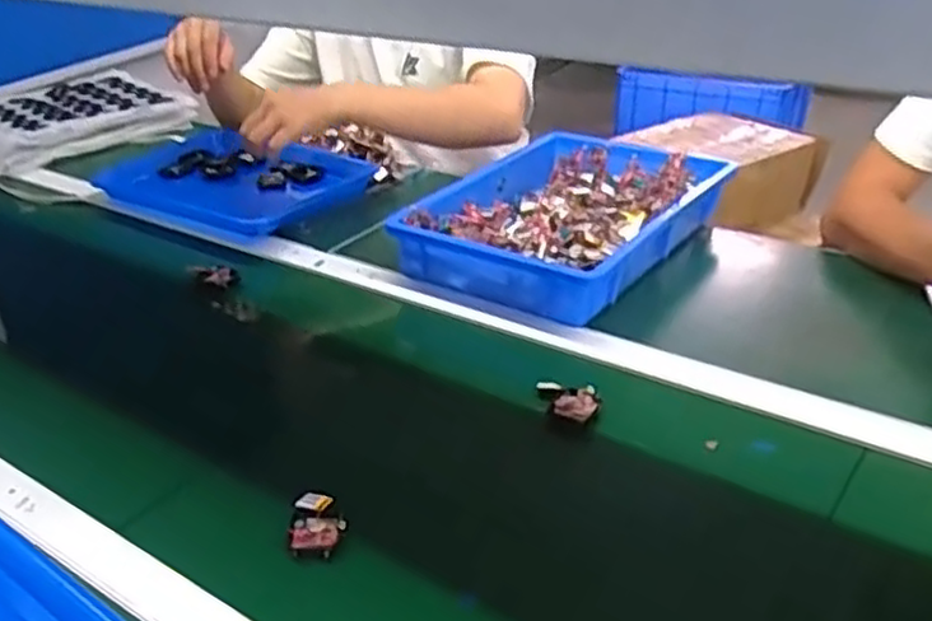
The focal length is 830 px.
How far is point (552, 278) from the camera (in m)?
0.909
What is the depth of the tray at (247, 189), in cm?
114.2
